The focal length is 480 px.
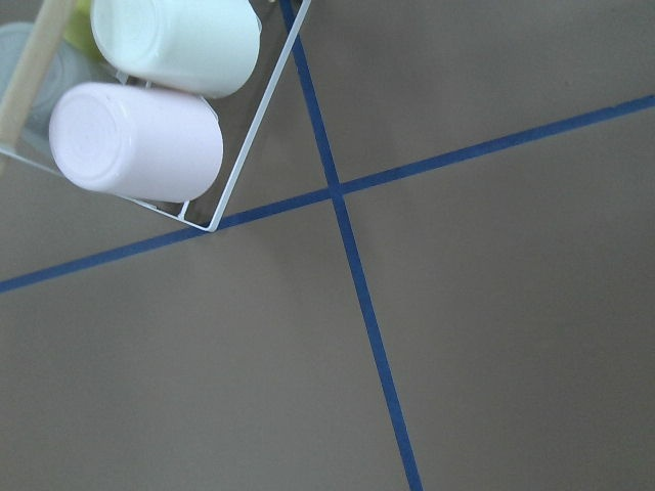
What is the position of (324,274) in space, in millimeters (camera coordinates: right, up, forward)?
(-3, -22, 402)

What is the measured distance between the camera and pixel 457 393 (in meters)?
0.39

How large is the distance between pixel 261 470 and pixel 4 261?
29.9cm

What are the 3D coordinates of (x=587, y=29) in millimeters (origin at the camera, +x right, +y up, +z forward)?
(215, 181, 391)

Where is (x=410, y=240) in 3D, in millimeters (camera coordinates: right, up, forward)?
(69, 6, 396)

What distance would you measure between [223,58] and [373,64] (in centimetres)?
15.2

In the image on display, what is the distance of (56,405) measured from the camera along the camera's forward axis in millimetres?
420

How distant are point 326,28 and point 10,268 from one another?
1.173 ft

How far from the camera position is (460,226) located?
39.3cm

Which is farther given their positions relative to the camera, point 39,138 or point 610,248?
point 610,248

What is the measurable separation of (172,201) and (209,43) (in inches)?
4.09

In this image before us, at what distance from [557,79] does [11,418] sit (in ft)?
1.82

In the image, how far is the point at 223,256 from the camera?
0.41m

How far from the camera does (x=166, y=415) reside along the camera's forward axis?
409 millimetres

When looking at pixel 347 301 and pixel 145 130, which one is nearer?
pixel 145 130

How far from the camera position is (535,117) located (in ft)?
1.28

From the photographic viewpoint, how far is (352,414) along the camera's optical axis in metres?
0.39

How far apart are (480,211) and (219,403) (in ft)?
0.89

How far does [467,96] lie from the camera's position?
39.8cm

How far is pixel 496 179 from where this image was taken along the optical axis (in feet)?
1.29

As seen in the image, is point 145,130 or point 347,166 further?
point 347,166
